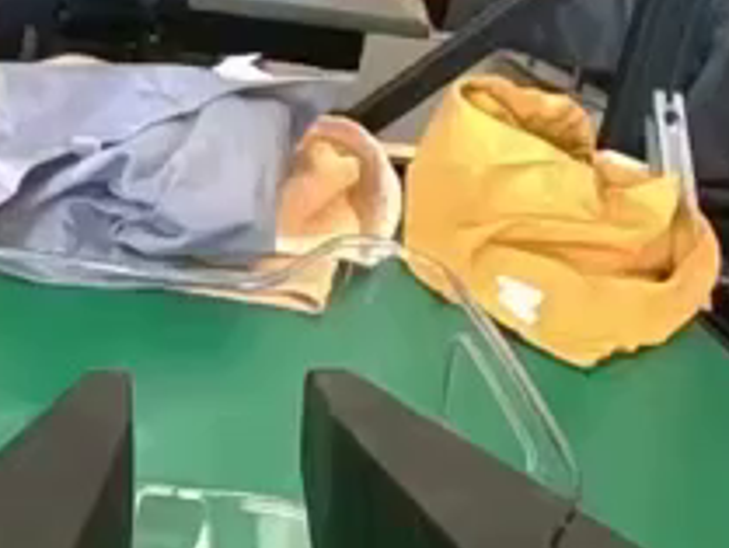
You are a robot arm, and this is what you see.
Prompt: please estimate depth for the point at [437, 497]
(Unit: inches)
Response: Approx. 3 inches.

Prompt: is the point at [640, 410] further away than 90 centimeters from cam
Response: No.

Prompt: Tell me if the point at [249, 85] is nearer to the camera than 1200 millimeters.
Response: Yes.

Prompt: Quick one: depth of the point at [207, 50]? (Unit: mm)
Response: Approx. 1134 millimeters.

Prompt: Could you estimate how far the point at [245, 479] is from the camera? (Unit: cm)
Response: Approx. 44 centimeters.

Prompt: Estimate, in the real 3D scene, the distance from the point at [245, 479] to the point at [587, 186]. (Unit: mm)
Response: Approx. 361 millimeters.

